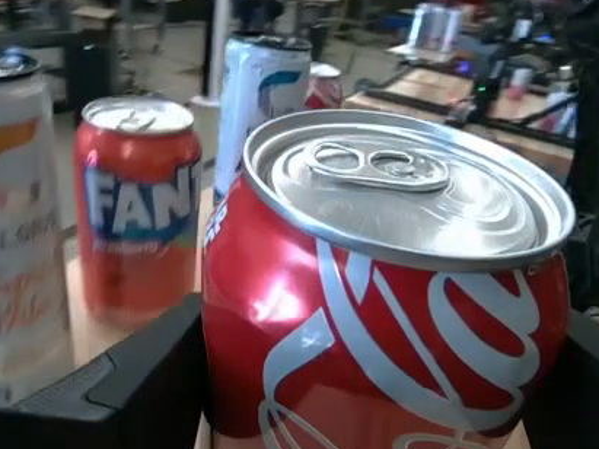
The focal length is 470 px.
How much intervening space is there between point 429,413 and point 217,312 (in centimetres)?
3.6

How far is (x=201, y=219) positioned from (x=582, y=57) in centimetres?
39.9

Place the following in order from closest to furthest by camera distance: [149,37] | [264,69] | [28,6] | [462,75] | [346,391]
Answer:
[346,391]
[264,69]
[462,75]
[28,6]
[149,37]

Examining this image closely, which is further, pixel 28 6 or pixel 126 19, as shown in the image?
pixel 126 19

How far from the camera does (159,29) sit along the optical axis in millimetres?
4394

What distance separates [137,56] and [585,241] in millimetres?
4205

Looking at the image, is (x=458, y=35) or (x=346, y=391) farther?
(x=458, y=35)

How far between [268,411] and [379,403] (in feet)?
0.062

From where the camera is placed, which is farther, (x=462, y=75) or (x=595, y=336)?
(x=462, y=75)

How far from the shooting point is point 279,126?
0.088 m

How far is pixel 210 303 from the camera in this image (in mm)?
80

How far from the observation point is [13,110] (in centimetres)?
15.6

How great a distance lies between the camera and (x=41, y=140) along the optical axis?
0.558 ft

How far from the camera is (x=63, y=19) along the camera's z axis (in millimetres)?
3487

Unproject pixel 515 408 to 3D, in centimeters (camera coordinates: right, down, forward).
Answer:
(3.3, 2.8, 7.1)

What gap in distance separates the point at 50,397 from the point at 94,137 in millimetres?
187

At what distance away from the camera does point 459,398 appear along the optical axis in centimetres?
6.5

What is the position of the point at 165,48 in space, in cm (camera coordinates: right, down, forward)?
(-127.3, -166.5, 450.8)

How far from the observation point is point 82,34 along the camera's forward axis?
11.180 feet

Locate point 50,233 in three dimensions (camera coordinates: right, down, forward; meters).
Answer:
(-0.100, 0.004, 0.189)

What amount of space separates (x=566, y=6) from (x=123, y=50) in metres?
3.981

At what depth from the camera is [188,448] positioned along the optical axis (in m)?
0.088

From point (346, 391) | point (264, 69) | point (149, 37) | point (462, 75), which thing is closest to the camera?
point (346, 391)
